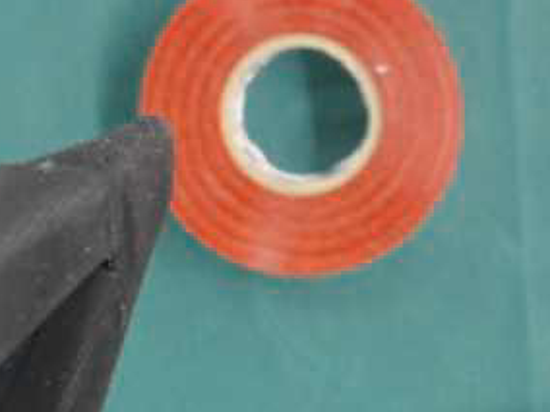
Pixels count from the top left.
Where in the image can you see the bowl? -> There isn't a bowl in this view.
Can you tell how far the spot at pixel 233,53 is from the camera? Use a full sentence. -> From the viewpoint of this photo, the spot at pixel 233,53 is 287 mm away.
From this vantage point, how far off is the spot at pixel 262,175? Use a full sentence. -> In camera coordinates, the spot at pixel 262,175 has a depth of 290 mm.
